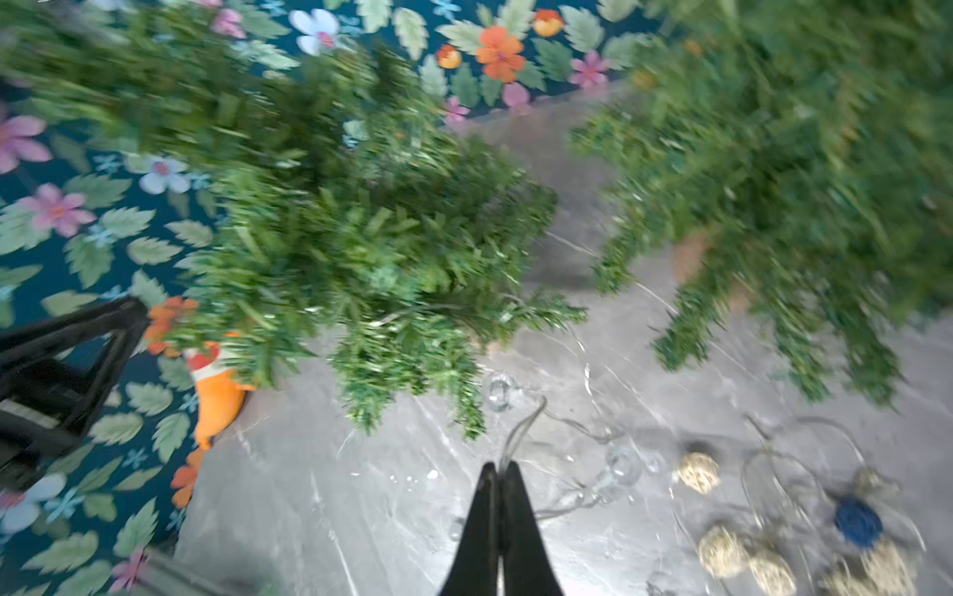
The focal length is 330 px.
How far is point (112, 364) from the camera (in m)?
0.228
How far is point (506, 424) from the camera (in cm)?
40.9
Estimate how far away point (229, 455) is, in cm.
58.4
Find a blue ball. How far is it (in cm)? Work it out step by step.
Position in the image: (858, 522)
Opposite edges: (846, 539), (867, 506)
Apparent size = √((867 - 846)² + (539 - 506)²) = 39 px
Physical size ≈ 3.1 cm
Distance = focal length × physical size / apparent size = 330 × 3.1 / 39 = 26.2 cm
